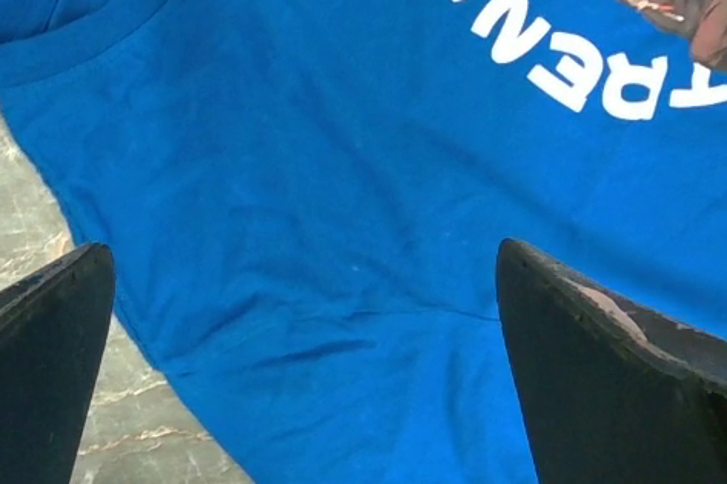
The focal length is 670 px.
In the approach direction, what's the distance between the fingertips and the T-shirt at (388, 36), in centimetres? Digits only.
14.0
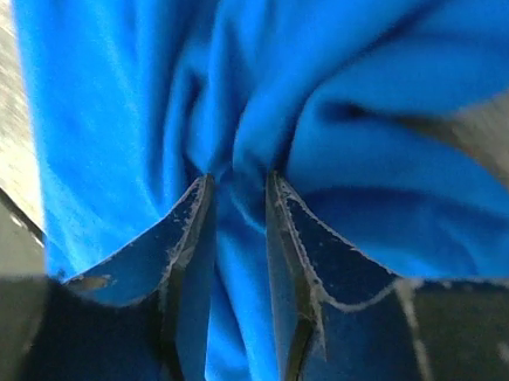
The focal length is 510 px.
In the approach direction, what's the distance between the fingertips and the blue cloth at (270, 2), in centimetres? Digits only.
3.2
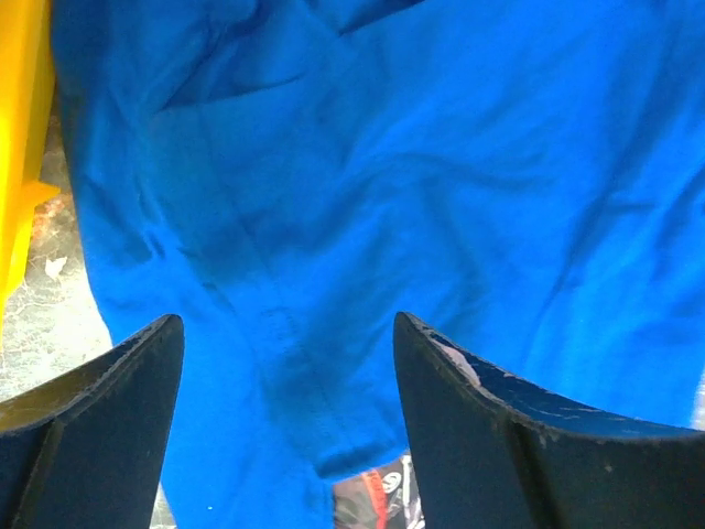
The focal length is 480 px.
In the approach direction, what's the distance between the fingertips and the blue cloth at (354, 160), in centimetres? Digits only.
5.6
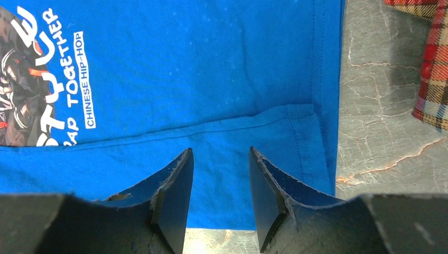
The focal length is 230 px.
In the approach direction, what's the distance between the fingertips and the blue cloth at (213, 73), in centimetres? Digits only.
7.2
